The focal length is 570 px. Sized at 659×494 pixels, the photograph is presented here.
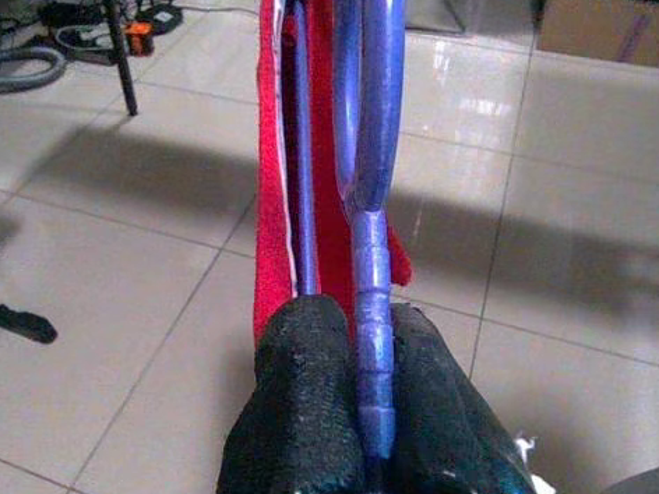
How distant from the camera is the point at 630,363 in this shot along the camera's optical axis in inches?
41.26

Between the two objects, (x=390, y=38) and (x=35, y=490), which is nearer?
(x=390, y=38)

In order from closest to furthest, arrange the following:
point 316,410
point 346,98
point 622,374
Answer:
point 316,410 < point 346,98 < point 622,374

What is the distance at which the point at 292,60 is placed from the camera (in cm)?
15.4

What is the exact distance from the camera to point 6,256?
1111 millimetres

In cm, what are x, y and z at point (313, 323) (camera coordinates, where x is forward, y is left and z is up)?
(7.7, 0.2, -1.0)

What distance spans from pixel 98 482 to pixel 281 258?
852mm

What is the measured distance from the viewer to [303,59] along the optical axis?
0.155 meters

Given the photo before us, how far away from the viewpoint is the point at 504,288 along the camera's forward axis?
1.163 meters

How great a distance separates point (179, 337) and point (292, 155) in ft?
3.010

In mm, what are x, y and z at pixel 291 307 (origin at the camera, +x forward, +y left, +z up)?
(83, 6, -9)

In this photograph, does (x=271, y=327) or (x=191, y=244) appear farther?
(x=191, y=244)

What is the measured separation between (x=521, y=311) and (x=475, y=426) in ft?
3.689

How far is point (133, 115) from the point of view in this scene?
4.742ft

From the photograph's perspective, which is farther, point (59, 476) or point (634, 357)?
point (634, 357)

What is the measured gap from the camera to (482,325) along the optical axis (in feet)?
3.599

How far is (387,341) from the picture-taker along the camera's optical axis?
7.2 centimetres

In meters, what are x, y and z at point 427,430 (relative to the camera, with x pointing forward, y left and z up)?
(0.062, -0.011, -0.020)

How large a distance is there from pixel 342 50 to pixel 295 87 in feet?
0.138

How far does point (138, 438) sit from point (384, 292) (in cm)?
90.1

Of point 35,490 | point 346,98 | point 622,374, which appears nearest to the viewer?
point 346,98

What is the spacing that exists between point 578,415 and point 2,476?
0.942 meters

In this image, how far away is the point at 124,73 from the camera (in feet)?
4.483
